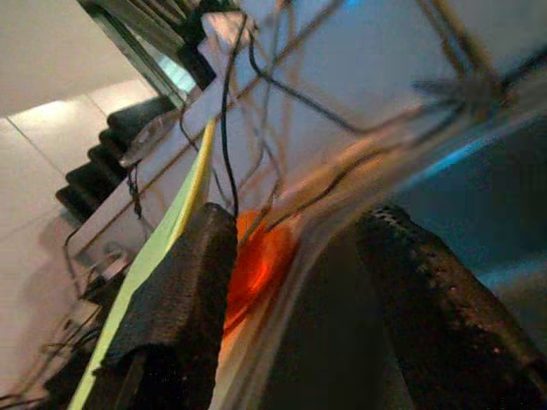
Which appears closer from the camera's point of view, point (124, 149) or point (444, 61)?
point (444, 61)

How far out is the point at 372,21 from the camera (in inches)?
15.43

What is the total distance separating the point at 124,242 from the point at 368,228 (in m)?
0.767

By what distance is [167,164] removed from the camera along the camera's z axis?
59.1cm

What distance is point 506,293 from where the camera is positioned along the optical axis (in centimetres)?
37.4

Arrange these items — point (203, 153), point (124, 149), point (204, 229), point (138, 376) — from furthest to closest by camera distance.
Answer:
point (124, 149) → point (203, 153) → point (204, 229) → point (138, 376)

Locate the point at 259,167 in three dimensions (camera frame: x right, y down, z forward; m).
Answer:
(-0.022, -0.056, 0.547)

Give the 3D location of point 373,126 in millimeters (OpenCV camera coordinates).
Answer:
(136, -102, 455)

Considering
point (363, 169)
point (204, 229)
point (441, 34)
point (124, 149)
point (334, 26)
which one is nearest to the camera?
point (204, 229)

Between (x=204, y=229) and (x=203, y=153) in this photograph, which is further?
(x=203, y=153)

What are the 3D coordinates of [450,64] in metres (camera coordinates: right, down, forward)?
(0.194, -0.150, 0.365)

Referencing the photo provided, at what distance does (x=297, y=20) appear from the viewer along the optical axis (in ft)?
1.337

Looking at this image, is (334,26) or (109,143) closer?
(334,26)

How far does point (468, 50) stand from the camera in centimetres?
34.4

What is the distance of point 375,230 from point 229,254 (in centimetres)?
4.0

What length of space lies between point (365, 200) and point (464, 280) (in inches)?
14.25

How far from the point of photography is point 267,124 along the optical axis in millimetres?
505

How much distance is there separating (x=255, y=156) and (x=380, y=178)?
200 mm

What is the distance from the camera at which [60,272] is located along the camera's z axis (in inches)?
32.87

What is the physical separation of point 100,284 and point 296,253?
0.493 m

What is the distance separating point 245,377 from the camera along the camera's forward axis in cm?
29.0

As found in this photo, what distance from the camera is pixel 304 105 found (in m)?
0.472

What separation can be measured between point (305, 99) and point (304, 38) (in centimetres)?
7.6
